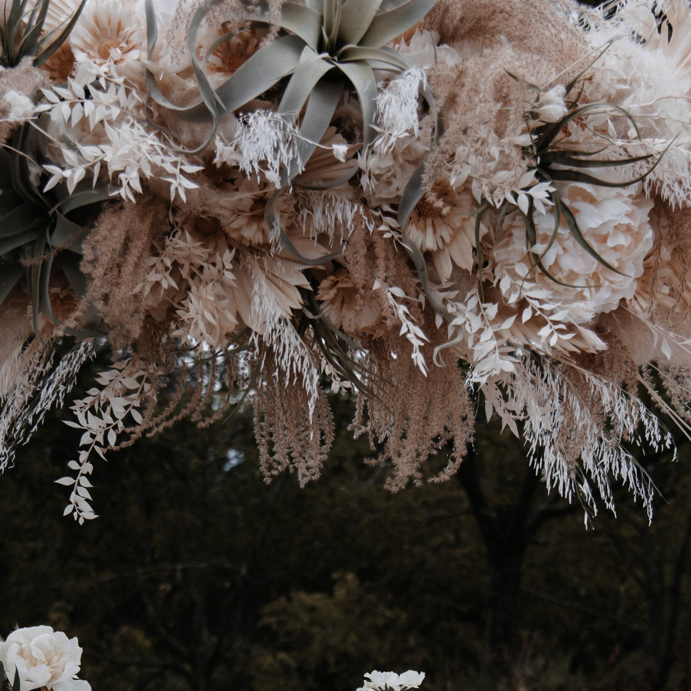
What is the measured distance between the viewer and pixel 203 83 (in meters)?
0.72

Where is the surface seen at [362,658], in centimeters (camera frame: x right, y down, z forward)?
(12, 228, 743)

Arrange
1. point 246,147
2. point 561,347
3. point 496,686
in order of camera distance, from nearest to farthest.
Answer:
point 246,147 < point 561,347 < point 496,686

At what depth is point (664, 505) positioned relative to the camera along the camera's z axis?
6.65 metres

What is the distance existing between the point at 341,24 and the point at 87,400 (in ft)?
1.25

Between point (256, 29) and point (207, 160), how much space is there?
104mm

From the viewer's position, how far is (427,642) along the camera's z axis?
7.73 meters

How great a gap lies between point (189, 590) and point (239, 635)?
24.5 inches

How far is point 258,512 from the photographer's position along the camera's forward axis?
779 centimetres

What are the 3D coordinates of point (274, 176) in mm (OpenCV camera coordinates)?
(-50, -118, 720)

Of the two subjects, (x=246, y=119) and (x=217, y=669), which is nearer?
(x=246, y=119)

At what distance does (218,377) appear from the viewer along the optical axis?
0.99 m

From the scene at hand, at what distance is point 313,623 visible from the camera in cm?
737

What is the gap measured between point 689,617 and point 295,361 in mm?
7138

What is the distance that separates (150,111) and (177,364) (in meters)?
0.27

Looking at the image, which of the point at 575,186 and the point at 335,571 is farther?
the point at 335,571

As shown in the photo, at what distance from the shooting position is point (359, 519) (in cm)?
739

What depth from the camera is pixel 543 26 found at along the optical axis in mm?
815

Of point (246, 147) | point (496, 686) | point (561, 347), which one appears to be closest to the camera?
point (246, 147)

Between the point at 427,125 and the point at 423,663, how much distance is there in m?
7.19

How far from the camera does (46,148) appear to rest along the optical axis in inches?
29.8

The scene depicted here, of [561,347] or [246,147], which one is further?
[561,347]

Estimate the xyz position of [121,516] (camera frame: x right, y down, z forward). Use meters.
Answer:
(-1.66, 1.27, 7.46)
